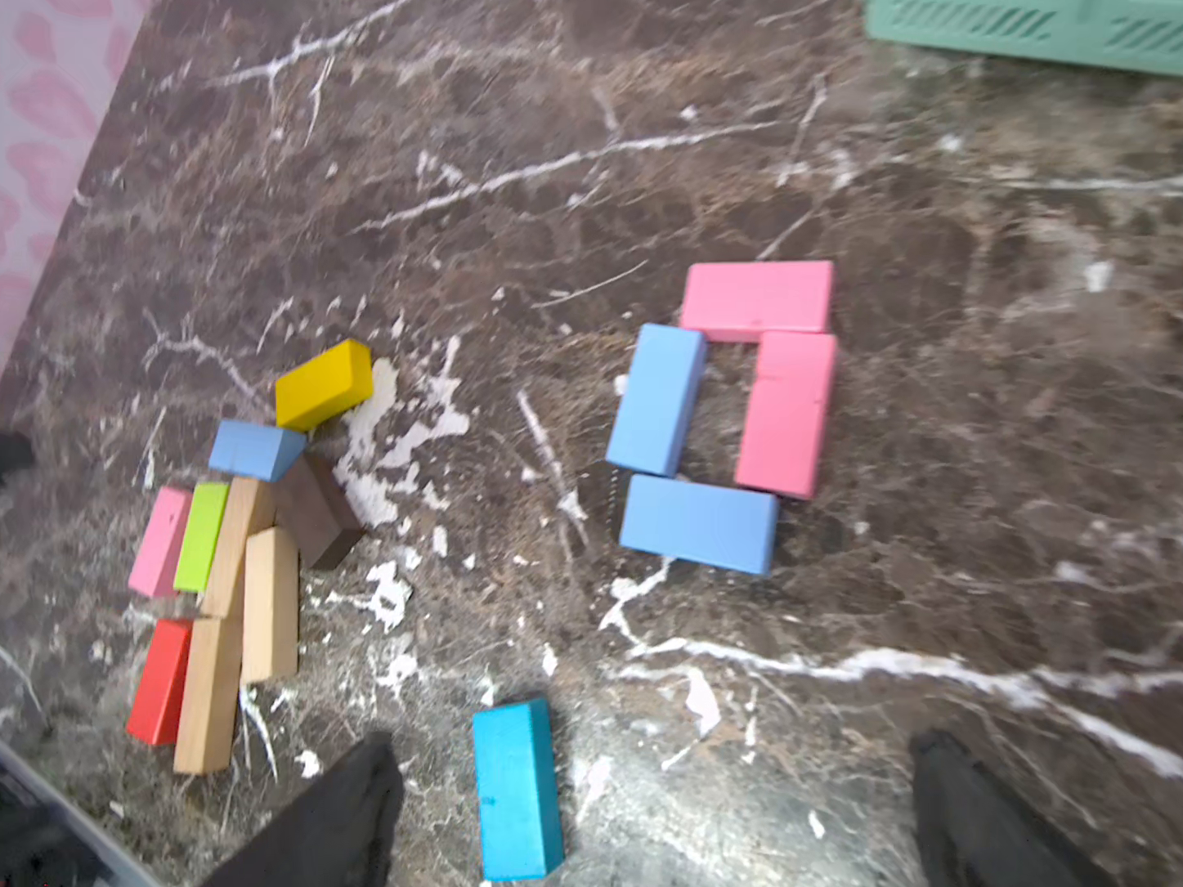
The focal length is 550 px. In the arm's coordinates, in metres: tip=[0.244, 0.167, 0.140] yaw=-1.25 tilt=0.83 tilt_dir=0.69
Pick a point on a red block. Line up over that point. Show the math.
Red block: pixel (159, 696)
Where the gripper would land: (781, 693)
Offset right in the picture ~ -0.349 m
Offset up in the picture ~ -0.015 m
Picture right, in the arm's axes = (cos(yaw), sin(yaw)) = (cos(-1.25), sin(-1.25)) = (0.315, -0.949)
Picture up, in the arm's axes = (-sin(yaw), cos(yaw)) = (0.949, 0.315)
Move = offset right * picture right + offset up * picture up = -0.349 * (0.315, -0.949) + (-0.015) * (0.949, 0.315) = (-0.124, 0.326) m
New position = tip + move = (0.244, 0.167) + (-0.124, 0.326) = (0.120, 0.493) m
Length of the move = sqrt((-0.124)**2 + 0.326**2) = 0.349 m
Lined up before the move (within 0.02 m)? 0.349 >= 0.02, so no
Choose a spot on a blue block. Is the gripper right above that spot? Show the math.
Blue block: pixel (513, 754)
Where the gripper would land: (781, 693)
Offset right in the picture ~ -0.108 m
Offset up in the picture ~ -0.025 m
Picture right, in the arm's axes = (cos(yaw), sin(yaw)) = (cos(-1.25), sin(-1.25)) = (0.315, -0.949)
Picture up, in the arm's axes = (-sin(yaw), cos(yaw)) = (0.949, 0.315)
Move = offset right * picture right + offset up * picture up = -0.108 * (0.315, -0.949) + (-0.025) * (0.949, 0.315) = (-0.058, 0.095) m
New position = tip + move = (0.244, 0.167) + (-0.058, 0.095) = (0.186, 0.262) m
Length of the move = sqrt((-0.058)**2 + 0.095**2) = 0.111 m
Lined up (within 0.02 m)? 0.111 >= 0.02, so no
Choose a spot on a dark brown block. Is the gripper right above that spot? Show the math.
Dark brown block: pixel (317, 516)
Where the gripper would land: (781, 693)
Offset right in the picture ~ -0.239 m
Offset up in the picture ~ 0.075 m
Picture right, in the arm's axes = (cos(yaw), sin(yaw)) = (cos(-1.25), sin(-1.25)) = (0.315, -0.949)
Picture up, in the arm's axes = (-sin(yaw), cos(yaw)) = (0.949, 0.315)
Move = offset right * picture right + offset up * picture up = -0.239 * (0.315, -0.949) + 0.075 * (0.949, 0.315) = (-0.004, 0.250) m
New position = tip + move = (0.244, 0.167) + (-0.004, 0.250) = (0.240, 0.417) m
Length of the move = sqrt((-0.004)**2 + 0.250**2) = 0.250 m
Lined up (within 0.02 m)? 0.250 >= 0.02, so no
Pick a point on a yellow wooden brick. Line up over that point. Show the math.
Yellow wooden brick: pixel (328, 383)
Where the gripper would land: (781, 693)
Offset right in the picture ~ -0.245 m
Offset up in the picture ~ 0.148 m
Picture right, in the arm's axes = (cos(yaw), sin(yaw)) = (cos(-1.25), sin(-1.25)) = (0.315, -0.949)
Picture up, in the arm's axes = (-sin(yaw), cos(yaw)) = (0.949, 0.315)
Move = offset right * picture right + offset up * picture up = -0.245 * (0.315, -0.949) + 0.148 * (0.949, 0.315) = (0.063, 0.279) m
New position = tip + move = (0.244, 0.167) + (0.063, 0.279) = (0.307, 0.446) m
Length of the move = sqrt(0.063**2 + 0.279**2) = 0.286 m
Lined up before the move (within 0.02 m)? 0.286 >= 0.02, so no
